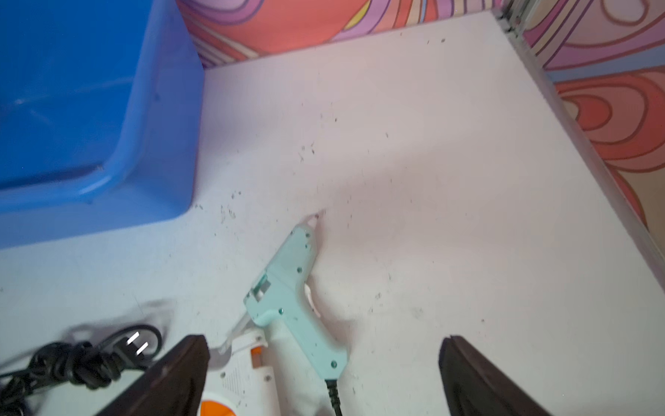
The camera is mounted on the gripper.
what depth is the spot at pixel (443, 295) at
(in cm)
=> 25.0 centimetres.
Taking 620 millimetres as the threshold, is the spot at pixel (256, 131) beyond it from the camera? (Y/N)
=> N.
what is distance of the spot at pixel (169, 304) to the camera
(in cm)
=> 27.0 centimetres.
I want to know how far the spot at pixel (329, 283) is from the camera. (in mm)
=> 264 millimetres.
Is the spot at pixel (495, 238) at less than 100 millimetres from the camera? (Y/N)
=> N.
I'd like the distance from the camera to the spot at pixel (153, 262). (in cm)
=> 28.9 centimetres.
